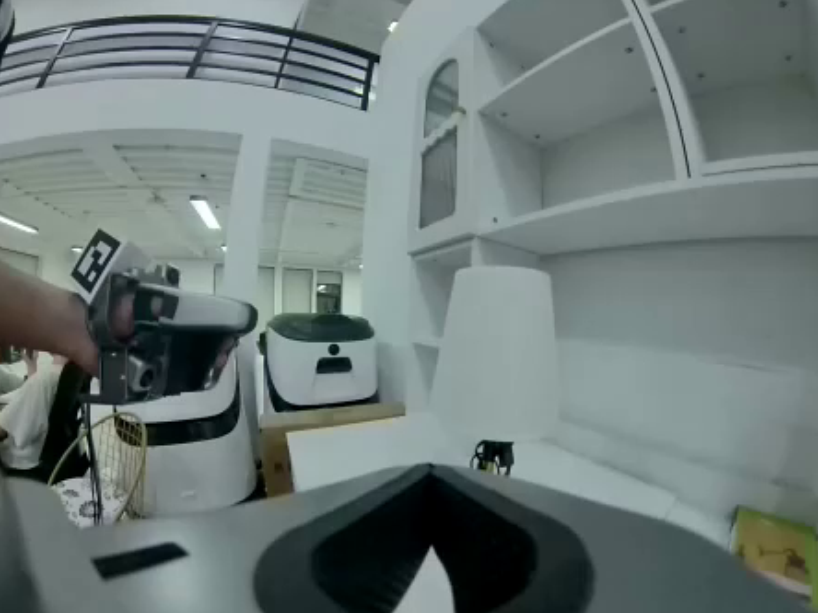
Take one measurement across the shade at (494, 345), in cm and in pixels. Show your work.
Actual size ≈ 16.9 cm
Endpoints: (494, 267), (494, 439)
Apparent size = 439 − 267 = 172 px
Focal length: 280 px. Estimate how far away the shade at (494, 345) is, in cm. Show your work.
Distance from the camera = focal length × actual size / apparent size = 280 × 16.9 / 172 = 27.5 cm
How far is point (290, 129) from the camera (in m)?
1.503
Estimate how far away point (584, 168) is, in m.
0.595
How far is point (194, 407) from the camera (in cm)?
73.4
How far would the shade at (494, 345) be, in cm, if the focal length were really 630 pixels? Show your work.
Distance from the camera = focal length × actual size / apparent size = 630 × 16.9 / 172 = 61.9 cm
